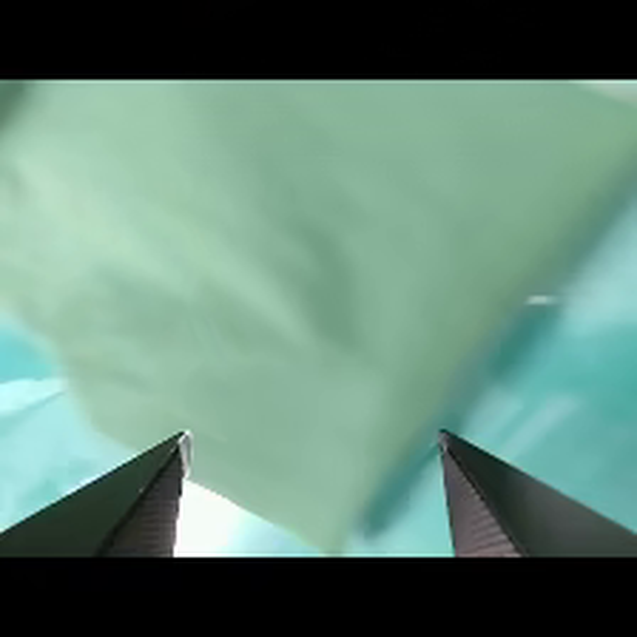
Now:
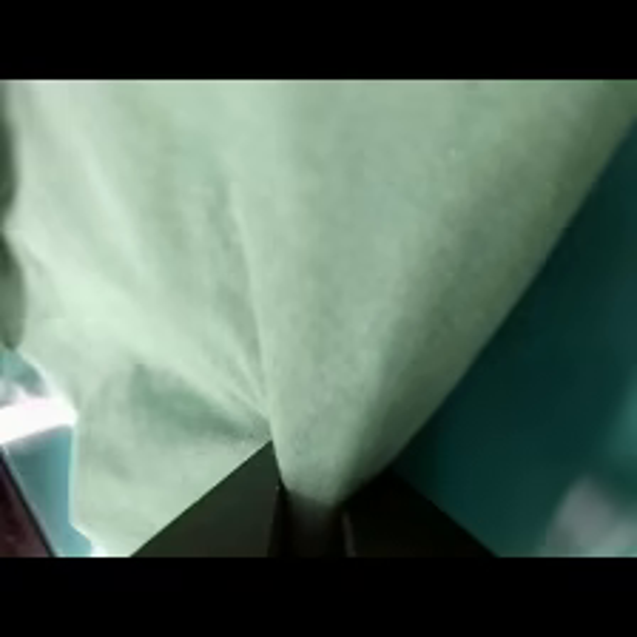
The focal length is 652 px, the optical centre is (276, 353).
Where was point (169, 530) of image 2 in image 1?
on the gripper
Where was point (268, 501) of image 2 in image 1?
on the gripper
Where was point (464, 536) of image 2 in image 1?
on the gripper
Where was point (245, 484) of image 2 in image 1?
on the gripper
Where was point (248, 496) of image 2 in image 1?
on the gripper
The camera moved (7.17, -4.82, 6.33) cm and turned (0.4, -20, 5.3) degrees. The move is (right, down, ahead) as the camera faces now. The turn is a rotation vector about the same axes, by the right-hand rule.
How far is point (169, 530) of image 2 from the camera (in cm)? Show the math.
In image 1: it moves with the camera, so can't triangulate
Estimated depth ≈ 11.0 cm
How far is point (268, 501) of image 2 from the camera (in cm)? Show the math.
In image 1: it moves with the camera, so can't triangulate
Estimated depth ≈ 12.7 cm
